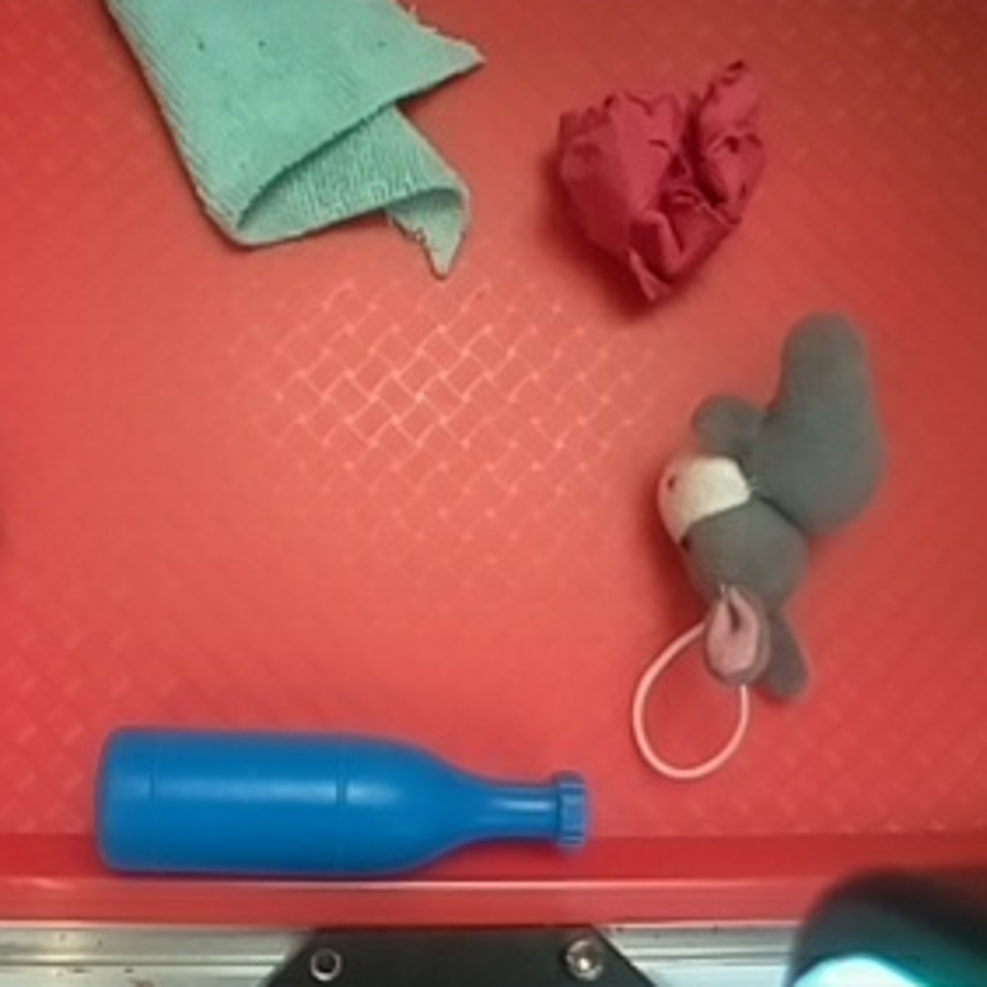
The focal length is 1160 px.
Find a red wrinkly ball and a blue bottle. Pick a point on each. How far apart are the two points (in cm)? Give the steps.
Red wrinkly ball: at (663, 180), depth ≈ 27.0 cm
Blue bottle: at (334, 799), depth ≈ 25.9 cm
Difference in the image plane ≈ 16.3 cm
Depth difference = 27.0 − 25.9 = 1.1 cm
Straight-line distance = √(difference in the image plane² + depth difference²) = √(16.3² + 1.1²) = 16.3 cm
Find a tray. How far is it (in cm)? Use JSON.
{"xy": [348, 355], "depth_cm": 29.5}
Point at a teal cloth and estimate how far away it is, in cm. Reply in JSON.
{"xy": [278, 64], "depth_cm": 29.1}
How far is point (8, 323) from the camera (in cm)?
29.5
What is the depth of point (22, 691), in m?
0.286
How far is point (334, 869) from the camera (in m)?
0.265
